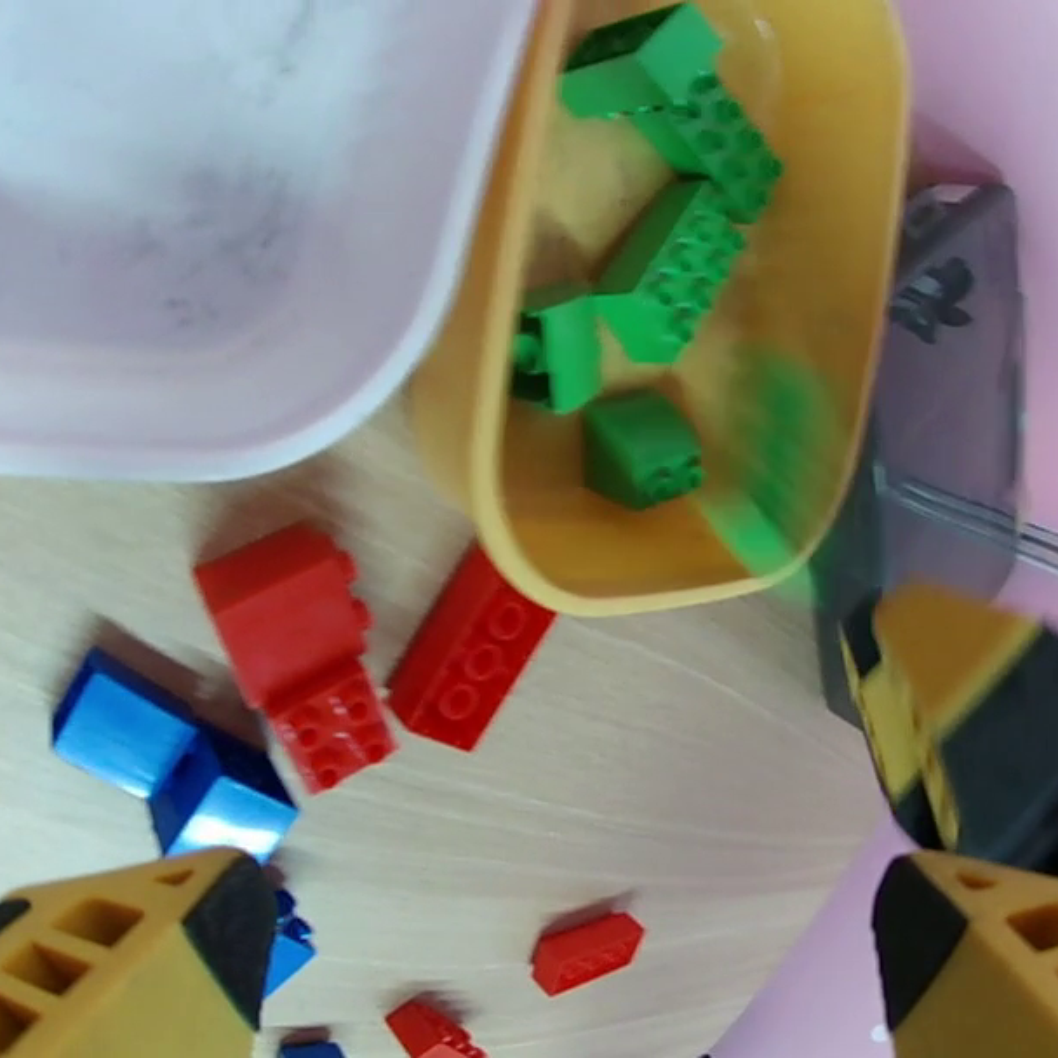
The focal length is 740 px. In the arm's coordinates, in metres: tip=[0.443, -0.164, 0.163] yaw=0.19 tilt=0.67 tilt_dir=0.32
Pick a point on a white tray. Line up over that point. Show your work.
White tray: at (127, 420)
Going straight down, the gripper lands at: (280, 588)
Offset right in the image ~ -0.034 m
Offset up in the image ~ 0.053 m
Image right, in the arm's axes = (cos(yaw), sin(yaw)) = (cos(0.19), sin(0.19)) = (0.982, 0.189)
Image up, in the arm's axes = (-sin(yaw), cos(yaw)) = (-0.189, 0.982)
Move = offset right * image right + offset up * image up = -0.034 * (0.982, 0.189) + 0.053 * (-0.189, 0.982) = (-0.043, 0.046) m
New position = tip + move = (0.443, -0.164) + (-0.043, 0.046) = (0.400, -0.118) m
Length of the move = sqrt((-0.043)**2 + 0.046**2) = 0.063 m
Lined up before moving (within 0.02 m)? 0.063 >= 0.02, so no
